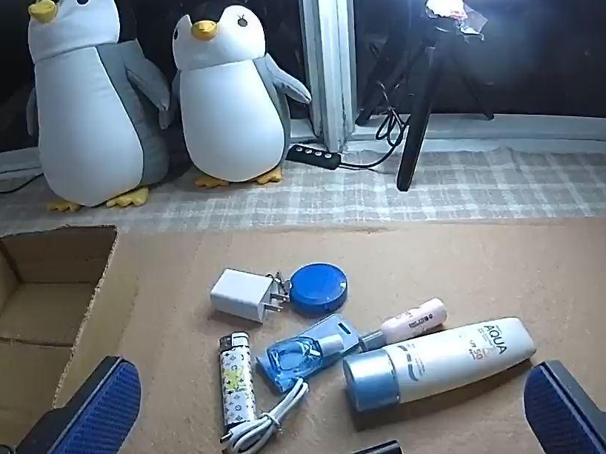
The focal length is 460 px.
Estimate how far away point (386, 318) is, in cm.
37.1
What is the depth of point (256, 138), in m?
0.499
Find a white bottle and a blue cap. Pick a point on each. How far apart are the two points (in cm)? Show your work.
White bottle: pixel (421, 368), depth ≈ 29.9 cm
Blue cap: pixel (371, 381), depth ≈ 29.6 cm
Difference in the image plane ≈ 3.5 cm
Depth difference = 29.9 - 29.6 = 0.3 cm
Straight-line distance = √(difference in the image plane² + depth difference²) = √(3.5² + 0.3²) = 3.5 cm
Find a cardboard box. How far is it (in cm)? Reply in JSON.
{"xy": [41, 308], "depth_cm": 38.6}
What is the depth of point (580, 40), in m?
0.526
